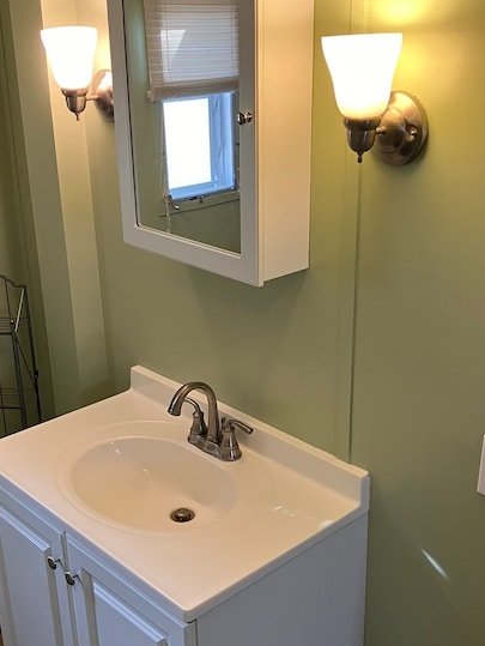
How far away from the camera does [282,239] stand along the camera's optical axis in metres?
1.59

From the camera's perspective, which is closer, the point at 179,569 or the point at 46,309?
the point at 179,569

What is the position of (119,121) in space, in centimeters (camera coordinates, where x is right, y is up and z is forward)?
(-27, 44, 181)

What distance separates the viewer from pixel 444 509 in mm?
1547

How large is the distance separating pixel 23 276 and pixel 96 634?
117cm

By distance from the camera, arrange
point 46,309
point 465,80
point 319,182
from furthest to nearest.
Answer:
point 46,309, point 319,182, point 465,80

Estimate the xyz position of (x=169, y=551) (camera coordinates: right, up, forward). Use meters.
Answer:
(-0.14, -0.43, 1.53)

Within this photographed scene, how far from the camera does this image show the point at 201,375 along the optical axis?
79.7 inches

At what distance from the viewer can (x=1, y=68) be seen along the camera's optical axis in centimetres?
227

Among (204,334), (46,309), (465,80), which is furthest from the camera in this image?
(46,309)

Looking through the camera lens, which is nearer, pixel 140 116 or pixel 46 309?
pixel 140 116

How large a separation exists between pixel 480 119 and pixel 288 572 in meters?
0.89

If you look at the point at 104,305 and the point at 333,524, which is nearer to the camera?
the point at 333,524

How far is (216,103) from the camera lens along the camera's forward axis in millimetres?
1595

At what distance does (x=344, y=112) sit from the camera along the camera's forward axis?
4.40 ft

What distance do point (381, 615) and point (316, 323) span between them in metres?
0.65

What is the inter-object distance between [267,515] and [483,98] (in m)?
0.88

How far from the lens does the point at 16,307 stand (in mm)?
2487

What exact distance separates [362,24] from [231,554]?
0.98 m

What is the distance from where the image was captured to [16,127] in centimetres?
229

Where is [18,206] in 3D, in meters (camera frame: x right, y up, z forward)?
(-0.65, 0.34, 2.39)

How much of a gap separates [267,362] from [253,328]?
3.2 inches

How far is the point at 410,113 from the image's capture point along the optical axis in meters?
1.38
